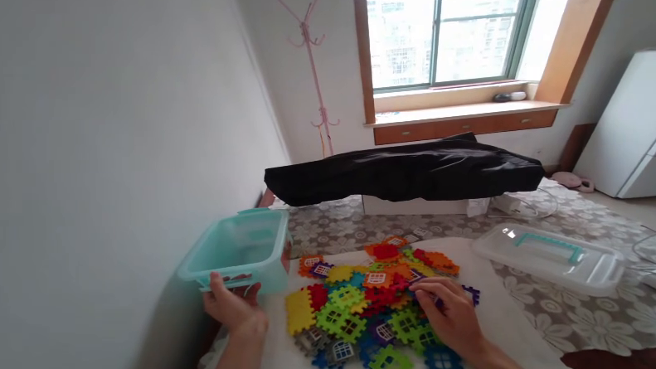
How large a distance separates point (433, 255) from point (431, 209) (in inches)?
9.94

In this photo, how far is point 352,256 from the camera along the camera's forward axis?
585 mm

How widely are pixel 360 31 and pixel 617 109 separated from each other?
1.930m

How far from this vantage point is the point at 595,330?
1.169 ft

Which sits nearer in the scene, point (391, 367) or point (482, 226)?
point (391, 367)

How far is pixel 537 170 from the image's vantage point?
58.6cm

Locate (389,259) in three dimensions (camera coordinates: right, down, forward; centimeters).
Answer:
(13.1, 21.5, 53.8)

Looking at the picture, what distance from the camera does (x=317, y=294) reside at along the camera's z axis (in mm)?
481

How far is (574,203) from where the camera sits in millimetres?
702

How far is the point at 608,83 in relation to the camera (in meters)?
1.810

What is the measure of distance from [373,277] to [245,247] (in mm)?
356

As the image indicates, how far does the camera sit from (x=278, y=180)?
2.309 feet

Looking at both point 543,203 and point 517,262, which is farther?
point 543,203

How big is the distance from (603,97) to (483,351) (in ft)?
9.074

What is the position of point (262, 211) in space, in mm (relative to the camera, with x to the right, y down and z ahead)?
(-166, 94, 689)

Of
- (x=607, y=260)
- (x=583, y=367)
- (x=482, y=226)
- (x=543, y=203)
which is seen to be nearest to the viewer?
(x=583, y=367)

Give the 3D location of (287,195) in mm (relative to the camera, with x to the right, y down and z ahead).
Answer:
(-109, 44, 739)

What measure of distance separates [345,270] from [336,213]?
0.312 m

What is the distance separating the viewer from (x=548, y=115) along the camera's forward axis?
2.059 meters

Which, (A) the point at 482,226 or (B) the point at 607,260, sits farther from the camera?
(A) the point at 482,226

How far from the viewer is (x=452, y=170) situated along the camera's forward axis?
0.603 m

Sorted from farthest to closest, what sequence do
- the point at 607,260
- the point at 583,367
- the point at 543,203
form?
the point at 543,203, the point at 607,260, the point at 583,367

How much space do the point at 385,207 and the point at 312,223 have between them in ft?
0.738
